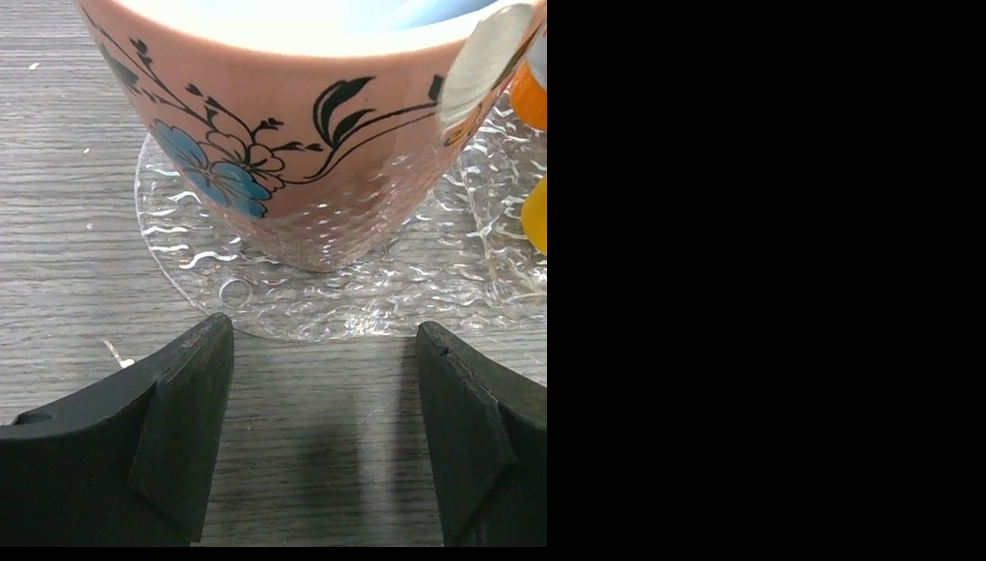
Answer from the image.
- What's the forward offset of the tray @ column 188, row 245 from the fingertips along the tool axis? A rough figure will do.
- 3 cm
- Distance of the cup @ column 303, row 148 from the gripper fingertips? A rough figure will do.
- 8 cm
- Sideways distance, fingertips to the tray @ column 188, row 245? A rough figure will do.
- Left by 4 cm
